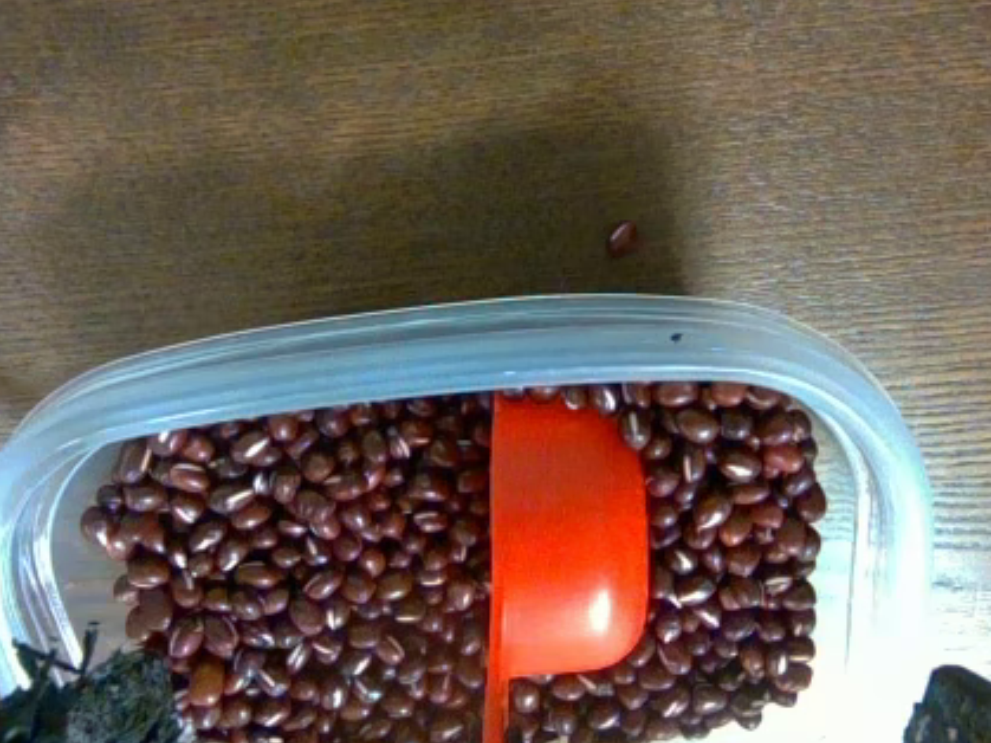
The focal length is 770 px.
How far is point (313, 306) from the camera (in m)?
0.184
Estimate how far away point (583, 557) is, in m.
0.136
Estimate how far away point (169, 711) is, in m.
0.093
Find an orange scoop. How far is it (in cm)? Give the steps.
Position in the image: (568, 476)
Edge pixels: (490, 621), (641, 626)
Size in pixels = √((641 − 490)² + (626 − 621)²) = 151 px
Actual size ≈ 2.9 cm
Distance = focal length × actual size ÷ size in pixels = 770 × 2.9 ÷ 151 = 14.8 cm
